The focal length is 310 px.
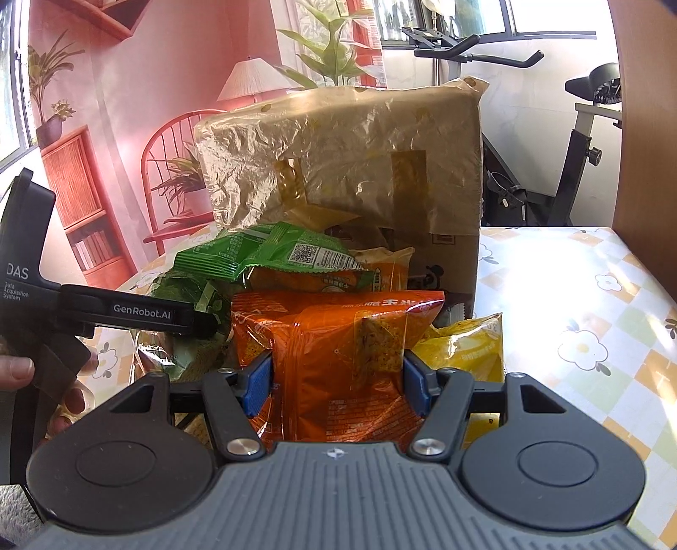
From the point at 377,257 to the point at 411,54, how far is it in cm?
153.9

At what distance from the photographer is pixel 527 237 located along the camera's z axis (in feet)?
1.404

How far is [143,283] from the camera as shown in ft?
1.687

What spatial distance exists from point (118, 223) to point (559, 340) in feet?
3.617

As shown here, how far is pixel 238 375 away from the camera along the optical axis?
3.69 inches

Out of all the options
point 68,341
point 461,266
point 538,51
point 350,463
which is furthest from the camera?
point 538,51

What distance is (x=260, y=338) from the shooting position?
0.128 m

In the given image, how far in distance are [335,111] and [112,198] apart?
0.901m

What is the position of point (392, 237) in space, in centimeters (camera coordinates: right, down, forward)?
(4.9, -3.6, 27.1)

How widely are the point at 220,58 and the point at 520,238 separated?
937 mm

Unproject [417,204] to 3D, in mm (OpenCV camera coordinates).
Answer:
(67, -60, 248)

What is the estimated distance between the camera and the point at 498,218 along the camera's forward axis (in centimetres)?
103.2

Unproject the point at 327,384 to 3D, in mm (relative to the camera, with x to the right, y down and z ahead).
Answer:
(-3, 42, 120)

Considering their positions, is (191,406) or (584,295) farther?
(584,295)

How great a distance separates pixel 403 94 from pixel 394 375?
193mm

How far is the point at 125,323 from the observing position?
0.577 ft

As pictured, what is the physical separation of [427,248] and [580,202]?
1.125 m

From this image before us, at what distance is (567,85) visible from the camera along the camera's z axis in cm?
58.8

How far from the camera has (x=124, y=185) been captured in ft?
2.591

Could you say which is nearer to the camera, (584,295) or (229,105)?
(584,295)

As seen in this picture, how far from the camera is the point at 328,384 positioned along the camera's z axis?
12.0cm

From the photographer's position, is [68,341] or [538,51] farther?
[538,51]

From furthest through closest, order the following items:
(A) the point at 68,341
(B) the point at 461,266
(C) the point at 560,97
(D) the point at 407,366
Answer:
(C) the point at 560,97, (B) the point at 461,266, (A) the point at 68,341, (D) the point at 407,366
